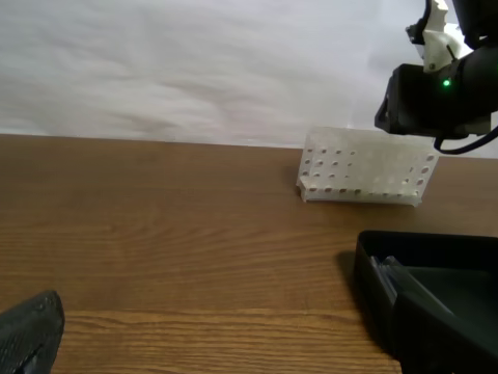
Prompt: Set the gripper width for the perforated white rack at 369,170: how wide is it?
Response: Best guess: 10.5 centimeters.

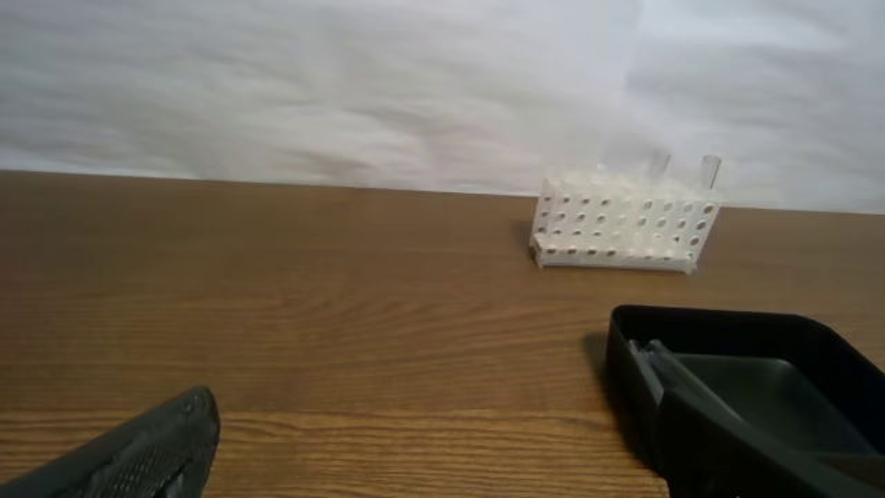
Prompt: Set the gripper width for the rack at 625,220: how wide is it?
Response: Best guess: 10.1 centimeters.

